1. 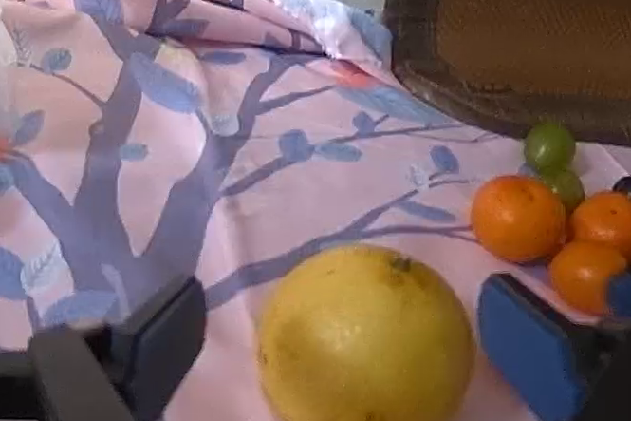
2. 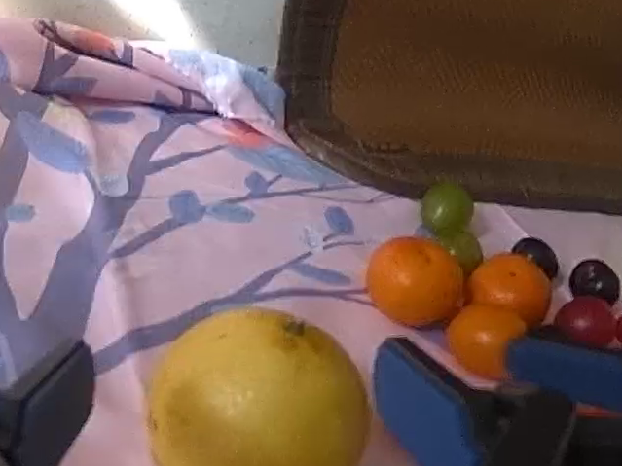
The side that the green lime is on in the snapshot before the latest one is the right.
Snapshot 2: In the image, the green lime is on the right.
